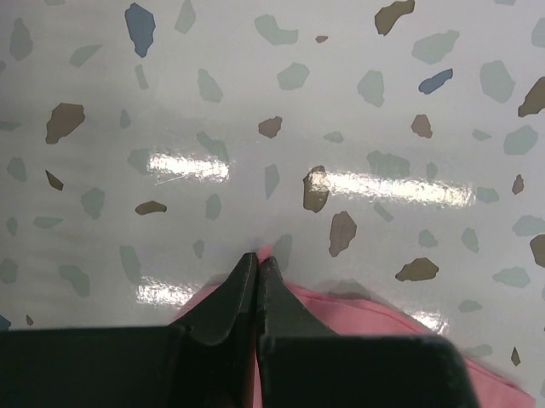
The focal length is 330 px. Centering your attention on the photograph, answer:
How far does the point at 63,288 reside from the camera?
0.505ft

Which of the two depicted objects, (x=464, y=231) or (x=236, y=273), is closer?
(x=236, y=273)

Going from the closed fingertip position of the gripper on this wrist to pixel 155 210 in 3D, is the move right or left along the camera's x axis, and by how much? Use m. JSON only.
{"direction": "left", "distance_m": 0.047}

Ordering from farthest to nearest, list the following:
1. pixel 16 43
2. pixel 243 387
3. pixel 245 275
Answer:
pixel 16 43 → pixel 245 275 → pixel 243 387

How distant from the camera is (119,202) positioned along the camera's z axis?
149mm

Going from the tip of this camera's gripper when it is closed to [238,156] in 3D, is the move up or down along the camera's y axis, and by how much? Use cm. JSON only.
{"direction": "up", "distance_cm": 4.7}

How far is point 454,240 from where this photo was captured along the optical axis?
15.0 cm

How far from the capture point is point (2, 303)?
0.155 m

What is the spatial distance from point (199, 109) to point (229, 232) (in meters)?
0.056

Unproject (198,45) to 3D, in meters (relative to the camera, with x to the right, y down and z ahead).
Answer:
(-0.034, -0.070, 0.142)

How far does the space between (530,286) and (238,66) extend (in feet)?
0.547

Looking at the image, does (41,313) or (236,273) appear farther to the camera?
(41,313)

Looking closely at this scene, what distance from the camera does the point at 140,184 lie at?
149mm

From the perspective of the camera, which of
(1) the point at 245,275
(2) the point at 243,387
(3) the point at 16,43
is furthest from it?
(3) the point at 16,43

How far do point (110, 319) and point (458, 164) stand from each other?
17.5 centimetres

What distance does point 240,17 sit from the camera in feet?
0.461

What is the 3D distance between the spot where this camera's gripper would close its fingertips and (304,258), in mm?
21

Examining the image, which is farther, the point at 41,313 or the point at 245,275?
the point at 41,313

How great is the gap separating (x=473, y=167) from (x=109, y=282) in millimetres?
174

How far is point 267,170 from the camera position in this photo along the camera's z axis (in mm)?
148

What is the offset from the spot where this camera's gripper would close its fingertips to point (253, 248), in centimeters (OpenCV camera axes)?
(-0.3, -0.5, 0.3)

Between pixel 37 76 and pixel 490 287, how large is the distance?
22.5cm

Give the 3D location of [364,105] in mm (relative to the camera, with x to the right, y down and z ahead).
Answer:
(37, -44, 144)

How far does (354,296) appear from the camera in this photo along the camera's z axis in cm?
15.4

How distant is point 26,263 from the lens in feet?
0.501

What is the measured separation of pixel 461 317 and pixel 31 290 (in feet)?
0.663

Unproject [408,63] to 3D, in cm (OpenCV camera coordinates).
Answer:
(5.6, -6.2, 14.2)
